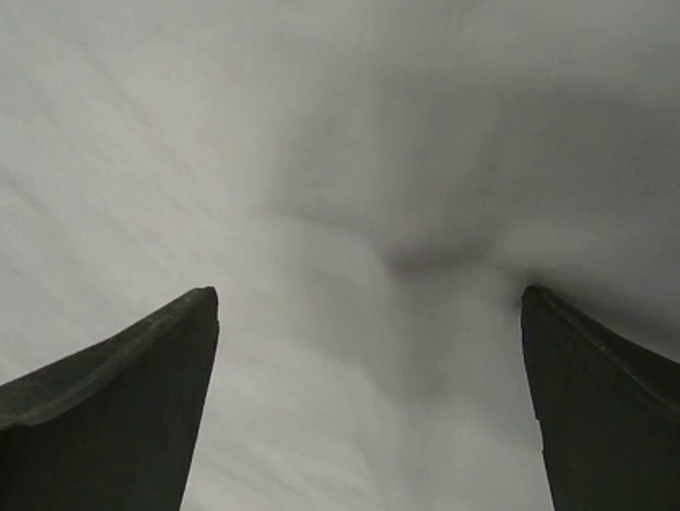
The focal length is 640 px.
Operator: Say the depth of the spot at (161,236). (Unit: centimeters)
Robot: Roughly 21 cm.
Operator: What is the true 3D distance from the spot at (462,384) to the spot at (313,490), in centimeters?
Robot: About 10 cm.
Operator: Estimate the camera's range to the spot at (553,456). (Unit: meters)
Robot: 0.12 m.
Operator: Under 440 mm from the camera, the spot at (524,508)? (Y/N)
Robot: Y
